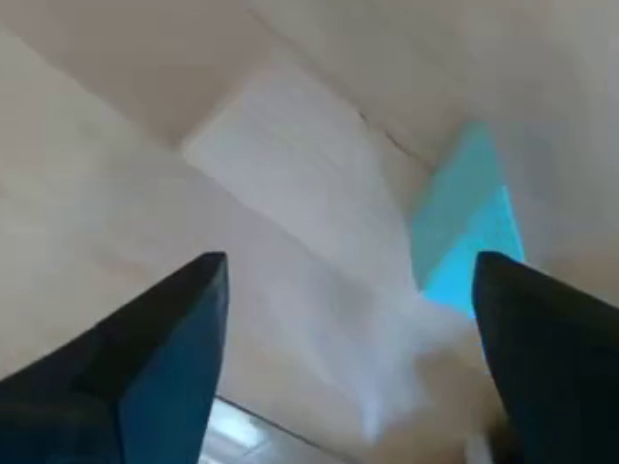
find the forward offset of the pale mint green block from the fingertips along the approach axis
(a) 24 mm
(b) 48 mm
(b) 48 mm

Would lining up on the pale mint green block mean heading right?
(a) Yes
(b) No
(a) Yes

